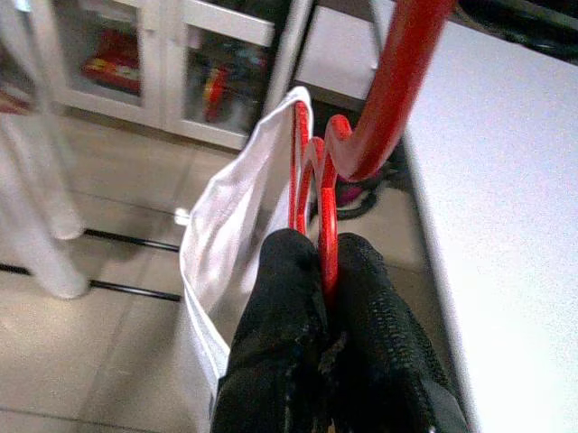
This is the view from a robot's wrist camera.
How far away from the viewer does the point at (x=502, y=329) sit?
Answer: Approximately 20.8 centimetres.
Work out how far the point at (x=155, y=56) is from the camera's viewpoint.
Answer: Estimated at 98.7 centimetres.
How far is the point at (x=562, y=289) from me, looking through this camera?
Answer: 24.6 centimetres or so.
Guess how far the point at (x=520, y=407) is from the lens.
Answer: 17.9 centimetres.
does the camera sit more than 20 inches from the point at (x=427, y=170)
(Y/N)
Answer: N.
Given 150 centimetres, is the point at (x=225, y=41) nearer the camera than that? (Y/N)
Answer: Y.
